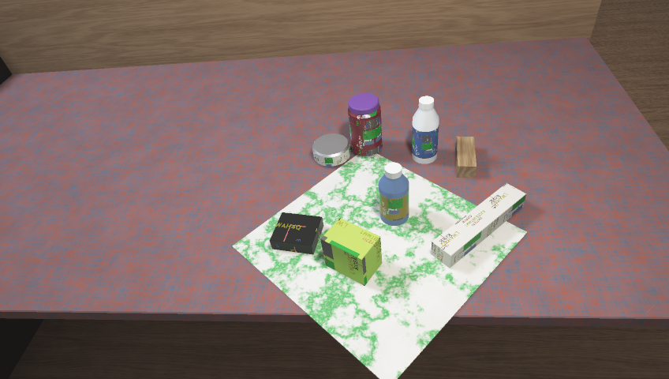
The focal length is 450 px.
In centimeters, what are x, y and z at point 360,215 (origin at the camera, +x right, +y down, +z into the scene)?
(5.2, 5.2, 88.7)

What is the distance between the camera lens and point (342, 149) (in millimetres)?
993

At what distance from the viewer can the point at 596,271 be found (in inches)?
29.29

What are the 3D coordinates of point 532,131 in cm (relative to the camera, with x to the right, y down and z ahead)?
(45.0, -13.1, 102.2)

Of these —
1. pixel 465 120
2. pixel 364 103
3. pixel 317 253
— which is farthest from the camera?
pixel 465 120

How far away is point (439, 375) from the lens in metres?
1.351

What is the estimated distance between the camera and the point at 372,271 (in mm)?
774

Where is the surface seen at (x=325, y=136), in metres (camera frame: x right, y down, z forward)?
(-0.021, -0.120, 1.033)

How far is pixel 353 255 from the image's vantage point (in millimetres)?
725

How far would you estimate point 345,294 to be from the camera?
0.760m

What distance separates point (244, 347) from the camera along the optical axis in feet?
4.879

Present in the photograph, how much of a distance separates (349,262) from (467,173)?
0.343 meters

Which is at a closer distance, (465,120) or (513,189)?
(513,189)

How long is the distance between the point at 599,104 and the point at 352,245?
2.438ft

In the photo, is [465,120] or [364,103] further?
[465,120]

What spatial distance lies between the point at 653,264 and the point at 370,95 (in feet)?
1.951

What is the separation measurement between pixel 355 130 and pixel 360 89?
0.299 m

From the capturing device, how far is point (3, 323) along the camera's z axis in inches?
58.46

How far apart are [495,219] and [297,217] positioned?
0.361 meters

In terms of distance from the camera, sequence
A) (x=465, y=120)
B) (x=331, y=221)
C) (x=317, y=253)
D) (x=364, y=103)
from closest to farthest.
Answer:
1. (x=317, y=253)
2. (x=331, y=221)
3. (x=364, y=103)
4. (x=465, y=120)

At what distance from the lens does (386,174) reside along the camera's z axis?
31.29 inches

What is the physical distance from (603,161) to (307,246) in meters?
0.635
